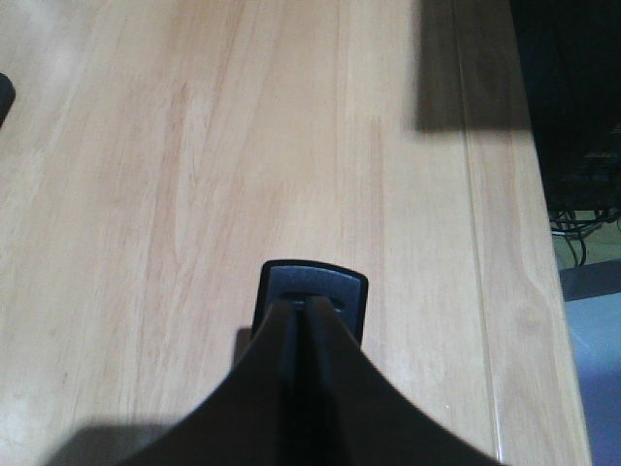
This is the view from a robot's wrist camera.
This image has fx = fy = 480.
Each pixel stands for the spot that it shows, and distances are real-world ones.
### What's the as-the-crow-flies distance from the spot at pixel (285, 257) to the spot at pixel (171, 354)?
Around 2.6 in.

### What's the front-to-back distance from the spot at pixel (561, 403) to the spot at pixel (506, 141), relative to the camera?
Around 2.5 in.

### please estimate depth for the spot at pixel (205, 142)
Around 10.4 in.

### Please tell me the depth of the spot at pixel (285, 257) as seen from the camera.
Around 9.1 in.

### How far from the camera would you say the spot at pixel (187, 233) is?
Around 9.4 in.

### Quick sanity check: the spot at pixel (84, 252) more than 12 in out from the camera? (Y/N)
N.

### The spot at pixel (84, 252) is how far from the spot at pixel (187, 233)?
Around 2.0 in.

